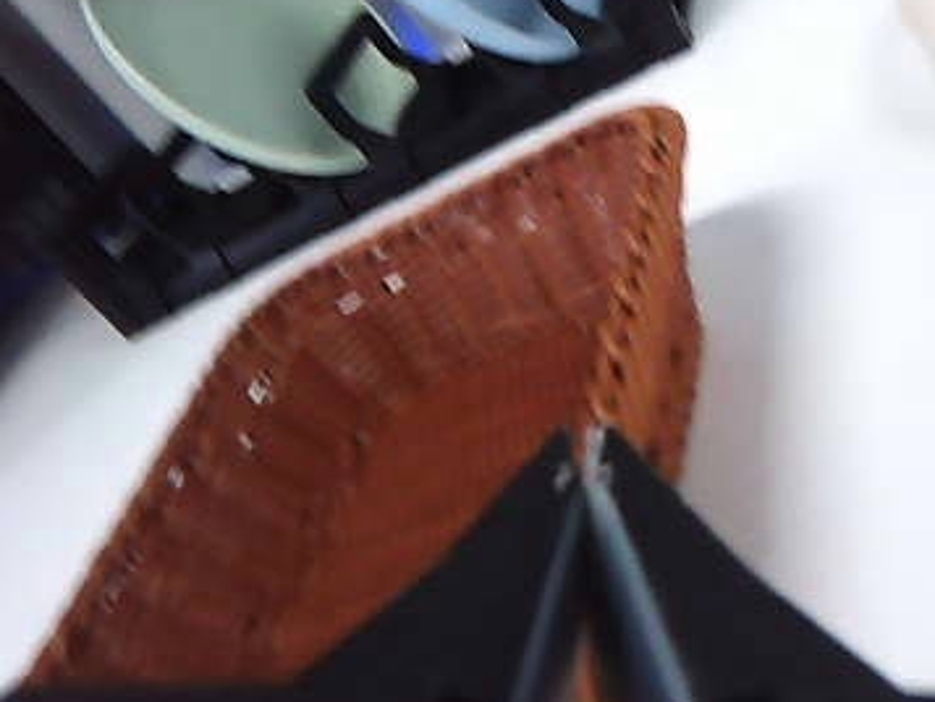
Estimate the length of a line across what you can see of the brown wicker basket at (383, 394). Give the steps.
Physical size: about 19.9 cm
Opposite edges: (79, 586), (685, 271)
Size in the image = sqrt((685 - 79)^2 + (586 - 271)^2) = 683 px
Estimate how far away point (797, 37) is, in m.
0.527
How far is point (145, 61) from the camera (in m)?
0.617
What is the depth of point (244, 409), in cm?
41.2
